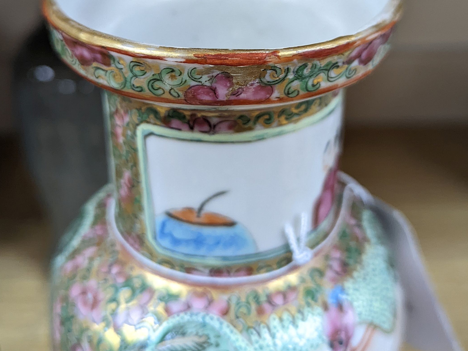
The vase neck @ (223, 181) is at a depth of 219 millimetres.
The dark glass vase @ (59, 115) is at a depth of 341 millimetres.
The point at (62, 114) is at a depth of 341 millimetres.
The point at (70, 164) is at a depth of 348 millimetres.
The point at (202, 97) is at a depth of 198 millimetres.
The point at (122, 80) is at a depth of 203 millimetres.
